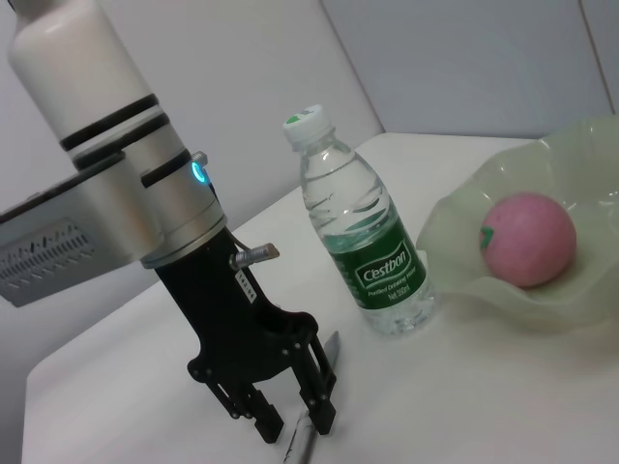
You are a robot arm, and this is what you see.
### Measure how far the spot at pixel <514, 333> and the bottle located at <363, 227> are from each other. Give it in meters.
The real-world distance between the spot at pixel <514, 333> and the bottle located at <363, 227> is approximately 0.122 m.

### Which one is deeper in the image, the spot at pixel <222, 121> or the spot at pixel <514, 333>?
In this photo, of the spot at pixel <514, 333> and the spot at pixel <222, 121>, the more distant one is the spot at pixel <222, 121>.

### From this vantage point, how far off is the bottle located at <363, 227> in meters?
The depth of the bottle located at <363, 227> is 0.405 m.

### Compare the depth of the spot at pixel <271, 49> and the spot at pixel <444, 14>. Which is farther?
As for the spot at pixel <271, 49> and the spot at pixel <444, 14>, the farther away is the spot at pixel <271, 49>.

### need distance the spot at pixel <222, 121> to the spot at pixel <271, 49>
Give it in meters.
A string stretched from the spot at pixel <222, 121> to the spot at pixel <271, 49> would measure 0.120 m.

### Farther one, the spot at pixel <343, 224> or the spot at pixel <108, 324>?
Out of the spot at pixel <343, 224> and the spot at pixel <108, 324>, the one further from the camera is the spot at pixel <108, 324>.

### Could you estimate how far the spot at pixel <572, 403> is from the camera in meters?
The distance from the camera to the spot at pixel <572, 403> is 0.323 m.

